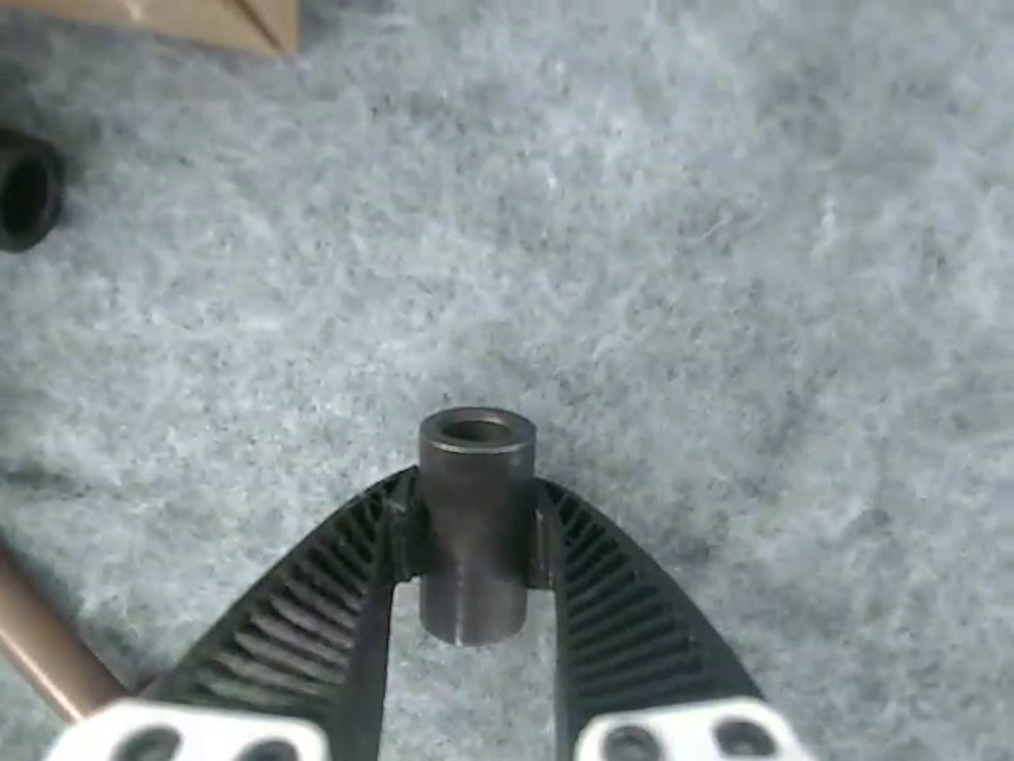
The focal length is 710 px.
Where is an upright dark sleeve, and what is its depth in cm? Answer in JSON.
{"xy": [477, 446], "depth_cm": 11.0}
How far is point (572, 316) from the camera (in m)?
0.13
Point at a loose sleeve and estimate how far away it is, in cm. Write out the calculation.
Location: (24, 189)
Edge pixels: (32, 135), (32, 246)
Size in the image = 246 − 135 = 111 px
Physical size ≈ 1.8 cm
Depth = focal length × physical size ÷ size in the image = 710 × 1.8 ÷ 111 = 11.5 cm
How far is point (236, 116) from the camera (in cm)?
12.0
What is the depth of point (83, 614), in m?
0.13
